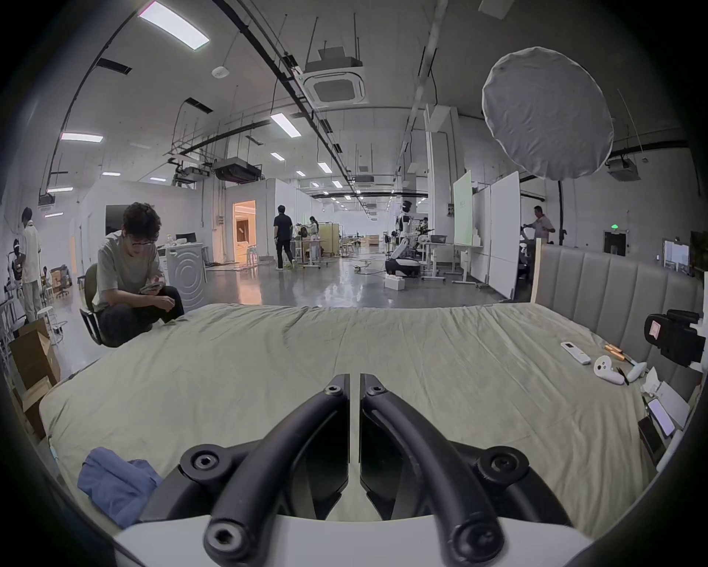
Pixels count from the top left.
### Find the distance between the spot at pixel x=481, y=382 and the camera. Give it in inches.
about 16.8 in

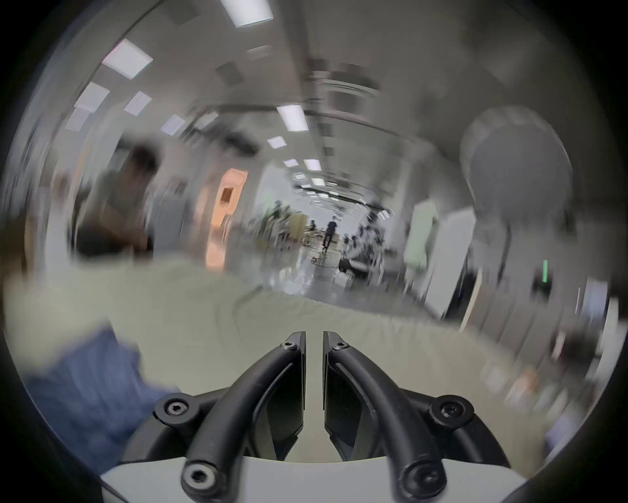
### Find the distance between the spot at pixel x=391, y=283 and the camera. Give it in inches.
about 154.5 in

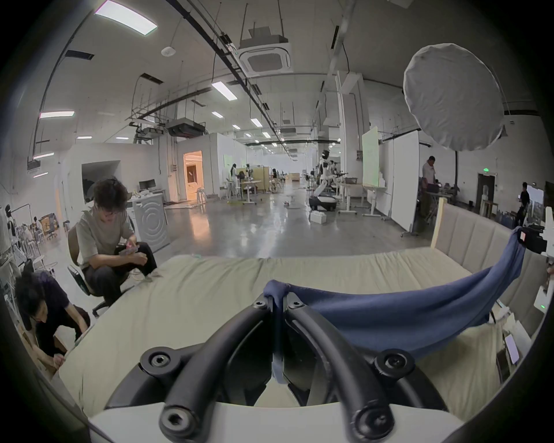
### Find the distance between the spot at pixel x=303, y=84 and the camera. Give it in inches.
about 186.5 in

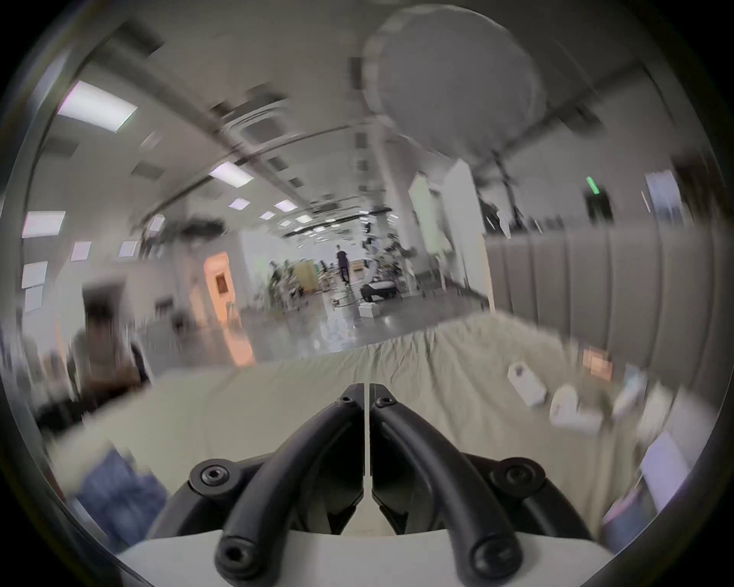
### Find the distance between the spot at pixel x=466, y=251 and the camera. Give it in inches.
about 117.4 in

